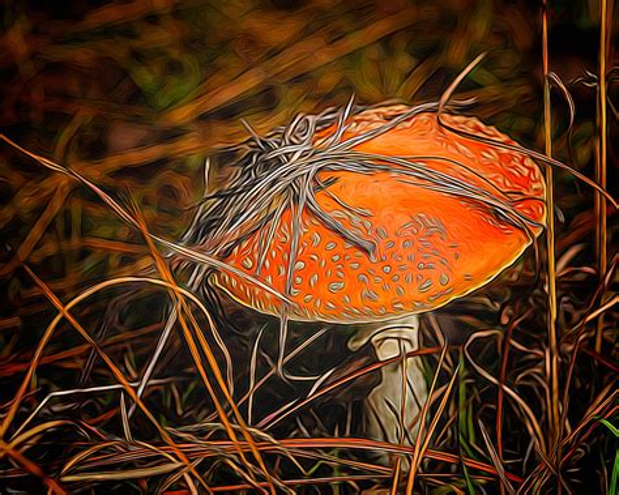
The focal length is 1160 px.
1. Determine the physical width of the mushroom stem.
0.019 m.
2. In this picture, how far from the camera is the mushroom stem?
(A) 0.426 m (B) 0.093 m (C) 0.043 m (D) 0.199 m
(A)
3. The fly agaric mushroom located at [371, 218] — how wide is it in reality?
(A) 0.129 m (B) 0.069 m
(A)
